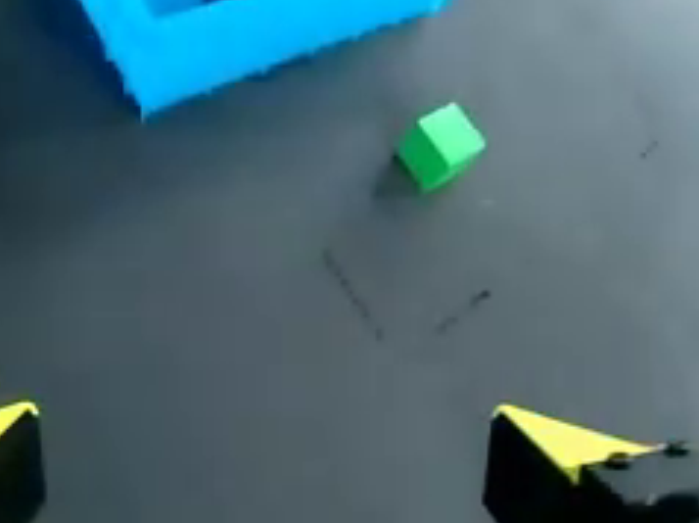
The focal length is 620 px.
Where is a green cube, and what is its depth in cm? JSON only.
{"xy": [447, 139], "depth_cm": 30.6}
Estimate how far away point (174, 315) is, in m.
0.27
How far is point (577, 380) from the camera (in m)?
0.29
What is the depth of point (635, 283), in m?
0.33
